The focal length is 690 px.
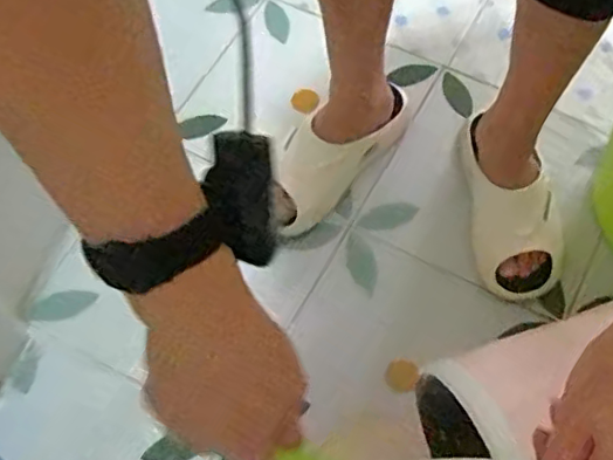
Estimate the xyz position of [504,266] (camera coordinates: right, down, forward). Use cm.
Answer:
(24.1, 4.4, 81.0)

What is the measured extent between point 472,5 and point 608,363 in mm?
868

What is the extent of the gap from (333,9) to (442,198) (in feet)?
0.950

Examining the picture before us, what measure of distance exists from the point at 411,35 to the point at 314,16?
157 millimetres

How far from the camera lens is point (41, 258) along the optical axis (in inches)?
34.19

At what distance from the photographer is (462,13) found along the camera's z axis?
41.50 inches

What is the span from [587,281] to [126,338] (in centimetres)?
56.9

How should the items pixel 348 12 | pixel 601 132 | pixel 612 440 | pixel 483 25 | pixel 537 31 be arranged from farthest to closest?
pixel 483 25 > pixel 601 132 > pixel 348 12 > pixel 537 31 > pixel 612 440

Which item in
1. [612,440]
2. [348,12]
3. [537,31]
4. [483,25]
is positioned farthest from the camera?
[483,25]

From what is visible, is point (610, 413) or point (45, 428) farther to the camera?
point (45, 428)

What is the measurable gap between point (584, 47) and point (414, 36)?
0.370m

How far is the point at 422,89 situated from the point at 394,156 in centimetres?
11.9

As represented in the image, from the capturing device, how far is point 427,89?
3.238ft

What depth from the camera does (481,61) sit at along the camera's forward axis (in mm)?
1010

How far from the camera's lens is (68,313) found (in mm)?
852

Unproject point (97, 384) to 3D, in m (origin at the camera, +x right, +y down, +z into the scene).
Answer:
(-0.240, 0.180, 0.818)

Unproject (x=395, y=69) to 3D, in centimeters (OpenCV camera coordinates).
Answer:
(13.5, -23.6, 101.8)

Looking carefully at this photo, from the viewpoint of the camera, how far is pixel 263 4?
1083 millimetres

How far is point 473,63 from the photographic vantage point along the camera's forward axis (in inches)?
39.85

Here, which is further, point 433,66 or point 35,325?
point 433,66

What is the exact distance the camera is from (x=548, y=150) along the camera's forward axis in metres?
0.950

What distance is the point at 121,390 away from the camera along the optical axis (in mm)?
808

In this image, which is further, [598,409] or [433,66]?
[433,66]
